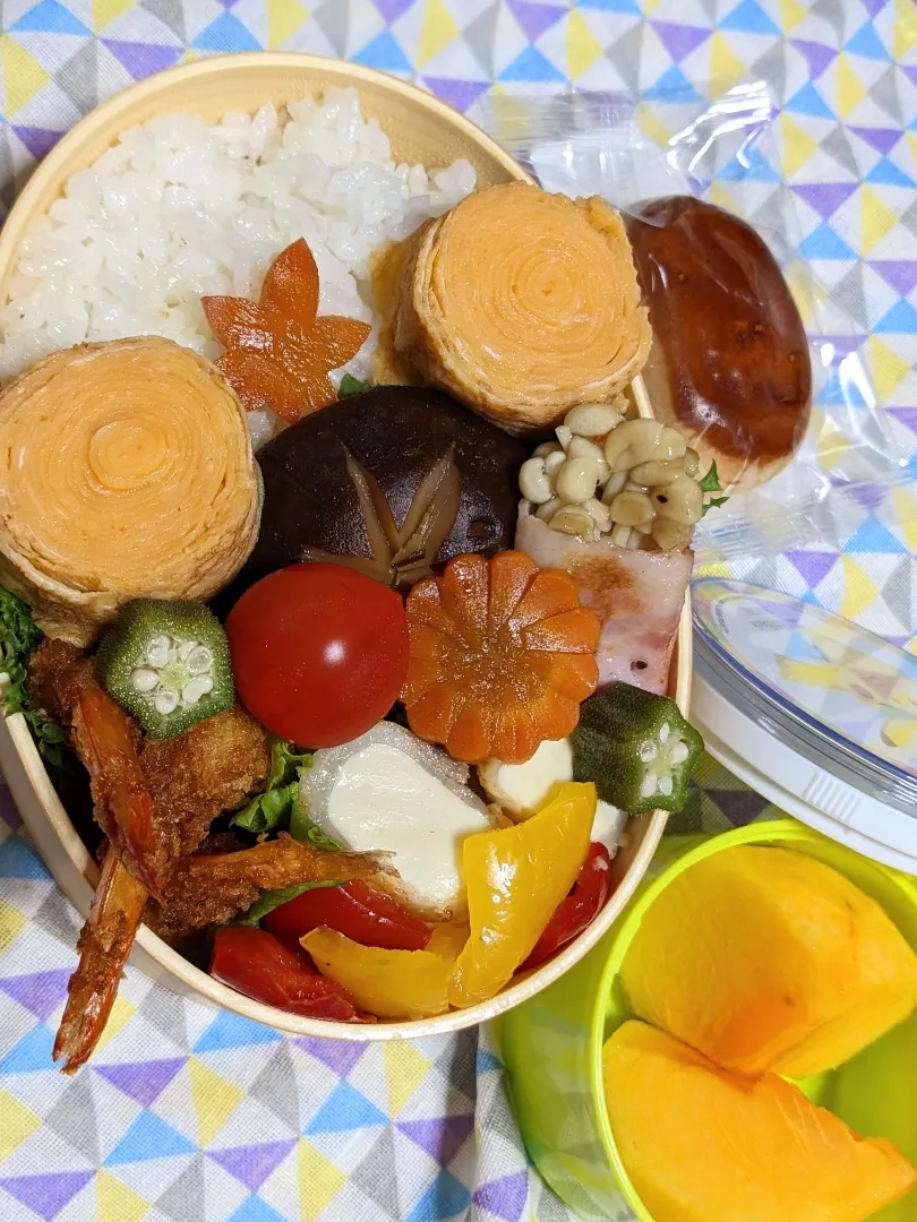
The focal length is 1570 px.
the rolled omelette located at (516, 307) physical width (mm): 44
the carrot flower cutout located at (497, 656) width (mm): 37
the rolled omelette located at (516, 307) distance from lens (mm): 274
camera range to the carrot flower cutout located at (497, 656) (mm): 273
